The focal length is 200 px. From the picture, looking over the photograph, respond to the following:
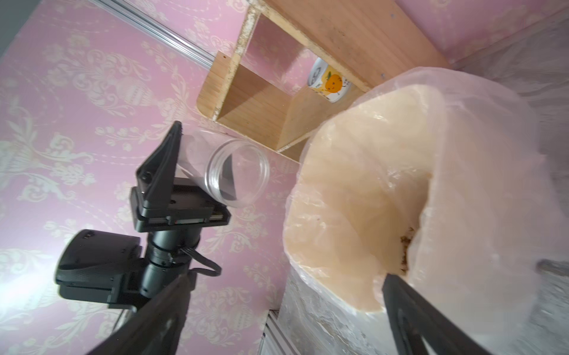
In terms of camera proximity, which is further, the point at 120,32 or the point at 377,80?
the point at 120,32

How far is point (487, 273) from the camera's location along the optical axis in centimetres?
13.1

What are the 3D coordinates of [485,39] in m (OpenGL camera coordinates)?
(0.407, 0.255, -0.402)

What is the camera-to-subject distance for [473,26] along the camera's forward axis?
39.3cm

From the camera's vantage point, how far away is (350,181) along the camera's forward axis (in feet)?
1.180

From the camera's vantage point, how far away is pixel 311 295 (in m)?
0.591

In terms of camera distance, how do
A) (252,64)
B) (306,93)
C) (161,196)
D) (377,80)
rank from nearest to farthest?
(161,196)
(377,80)
(306,93)
(252,64)

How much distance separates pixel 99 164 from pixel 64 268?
20.14 inches

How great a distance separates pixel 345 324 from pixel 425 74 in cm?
50.1

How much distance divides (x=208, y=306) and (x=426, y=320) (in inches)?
30.29

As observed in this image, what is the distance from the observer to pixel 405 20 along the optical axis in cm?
38.0

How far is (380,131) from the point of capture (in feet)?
0.929

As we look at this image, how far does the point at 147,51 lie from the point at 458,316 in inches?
34.83

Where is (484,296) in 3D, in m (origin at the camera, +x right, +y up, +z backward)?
(0.132, -0.076, -0.132)

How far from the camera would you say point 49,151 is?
532 mm

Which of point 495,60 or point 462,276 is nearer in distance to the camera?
point 462,276

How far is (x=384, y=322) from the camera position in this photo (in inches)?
5.67
